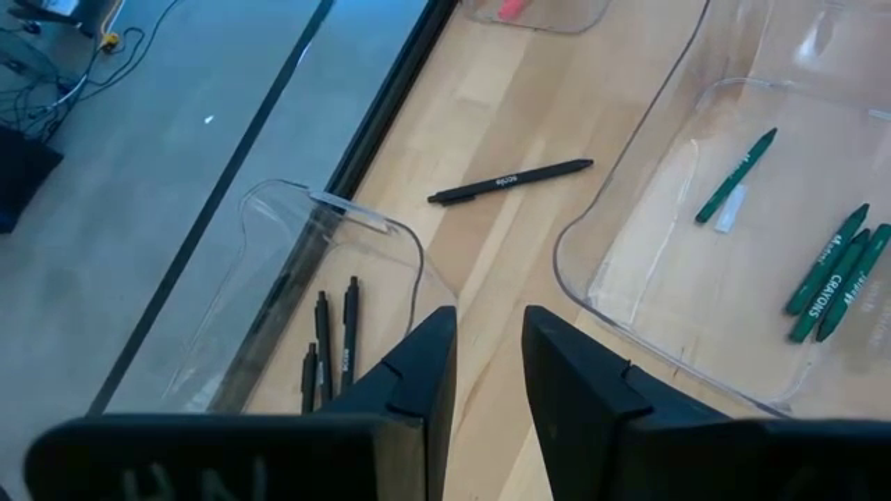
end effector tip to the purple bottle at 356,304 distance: Purple bottle not found.
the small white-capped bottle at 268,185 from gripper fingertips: No small white-capped bottle in this image.
